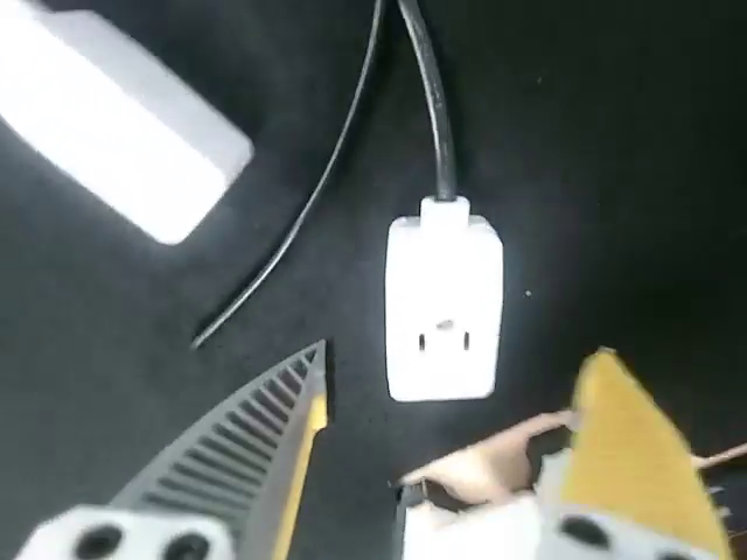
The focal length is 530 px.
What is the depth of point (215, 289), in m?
0.154
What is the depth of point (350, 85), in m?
0.129
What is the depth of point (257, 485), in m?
0.086
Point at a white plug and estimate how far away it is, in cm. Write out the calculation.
Location: (445, 253)
Opposite edges: (385, 299), (502, 299)
Span in the image = 502 - 385 = 117 px
Actual span ≈ 3.0 cm
Depth = focal length · actual span / span in the image = 530 · 3.0 / 117 = 13.6 cm
